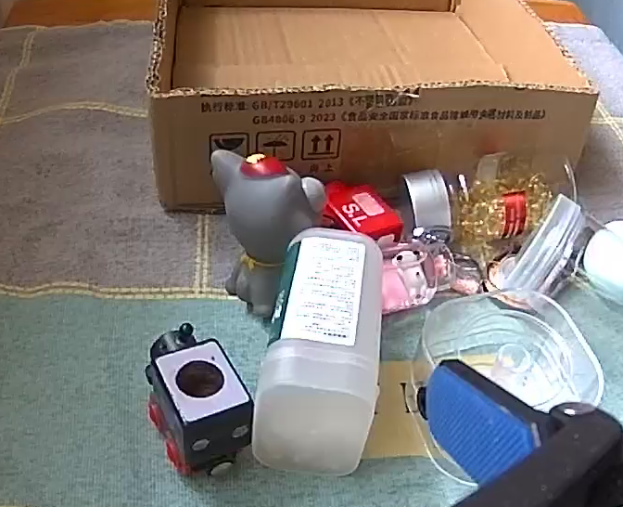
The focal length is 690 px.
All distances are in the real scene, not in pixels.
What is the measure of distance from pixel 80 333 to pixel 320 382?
0.139 metres

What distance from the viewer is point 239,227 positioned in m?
0.310

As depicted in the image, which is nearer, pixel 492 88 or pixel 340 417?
pixel 340 417

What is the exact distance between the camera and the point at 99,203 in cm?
37.6

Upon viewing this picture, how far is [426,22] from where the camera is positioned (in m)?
0.550

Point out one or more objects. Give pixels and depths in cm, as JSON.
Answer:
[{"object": "toy train", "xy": [198, 405], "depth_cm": 23.8}, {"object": "grey cat figurine", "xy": [259, 219], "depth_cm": 29.8}]

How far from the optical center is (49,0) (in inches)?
22.74

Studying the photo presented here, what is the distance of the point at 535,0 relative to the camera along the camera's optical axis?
0.640 m

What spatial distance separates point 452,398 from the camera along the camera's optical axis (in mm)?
129

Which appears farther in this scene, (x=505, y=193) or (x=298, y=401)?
(x=505, y=193)

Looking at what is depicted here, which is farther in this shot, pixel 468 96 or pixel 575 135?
pixel 575 135

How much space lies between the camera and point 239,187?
0.304 meters

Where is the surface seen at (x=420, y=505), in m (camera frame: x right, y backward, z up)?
(0.046, -0.266, -0.102)

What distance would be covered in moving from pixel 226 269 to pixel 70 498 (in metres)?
0.145

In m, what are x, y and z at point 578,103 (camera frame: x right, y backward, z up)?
(0.154, -0.365, 0.081)

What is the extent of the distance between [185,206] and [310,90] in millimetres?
97

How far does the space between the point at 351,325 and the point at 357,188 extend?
129 mm

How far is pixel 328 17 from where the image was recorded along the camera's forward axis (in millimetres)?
542
